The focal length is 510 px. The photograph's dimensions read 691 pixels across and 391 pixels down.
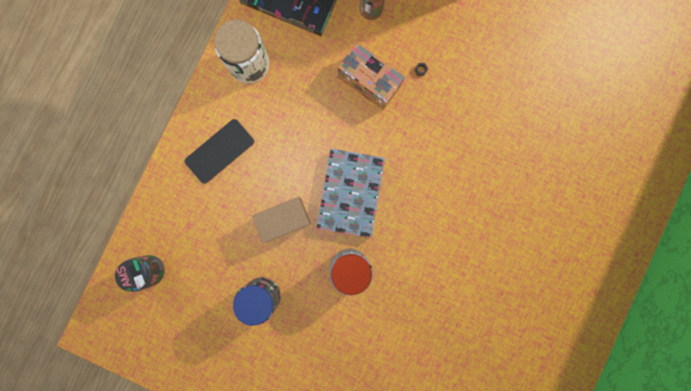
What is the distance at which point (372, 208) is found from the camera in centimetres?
107.9

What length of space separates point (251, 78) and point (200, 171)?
22.7 cm

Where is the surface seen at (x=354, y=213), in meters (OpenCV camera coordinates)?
(0.018, 0.039, 1.078)

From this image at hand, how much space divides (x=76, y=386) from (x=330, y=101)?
4.829ft

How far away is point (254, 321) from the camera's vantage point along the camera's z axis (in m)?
0.962

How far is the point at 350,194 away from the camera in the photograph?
3.542 feet

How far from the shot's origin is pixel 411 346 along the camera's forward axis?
1.098m

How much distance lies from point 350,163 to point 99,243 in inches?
47.72

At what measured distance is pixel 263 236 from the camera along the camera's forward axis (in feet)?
3.356

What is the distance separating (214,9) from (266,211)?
1.184 metres

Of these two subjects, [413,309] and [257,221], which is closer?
[257,221]

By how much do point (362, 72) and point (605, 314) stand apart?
73.9 centimetres

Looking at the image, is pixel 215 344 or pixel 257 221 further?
pixel 215 344

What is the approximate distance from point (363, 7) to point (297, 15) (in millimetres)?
141

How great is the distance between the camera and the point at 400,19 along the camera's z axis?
1.130 metres

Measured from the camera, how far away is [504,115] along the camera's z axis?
112.5cm

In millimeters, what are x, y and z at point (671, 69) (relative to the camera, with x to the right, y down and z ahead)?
(726, -280, 1137)

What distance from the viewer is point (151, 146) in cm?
187.4

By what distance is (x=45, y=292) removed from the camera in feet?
6.045

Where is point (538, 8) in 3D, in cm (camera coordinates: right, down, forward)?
(42.9, -41.6, 113.7)
